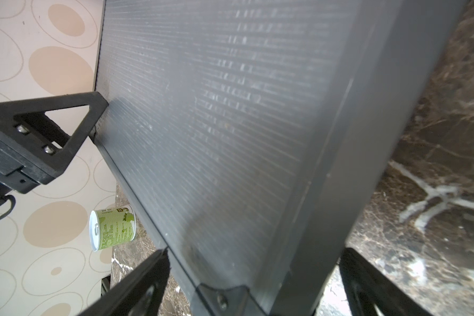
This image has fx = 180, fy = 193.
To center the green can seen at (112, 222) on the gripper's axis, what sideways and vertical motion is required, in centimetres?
28.4 cm left, 18.1 cm down.
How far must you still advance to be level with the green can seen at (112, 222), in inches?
7.8 in.
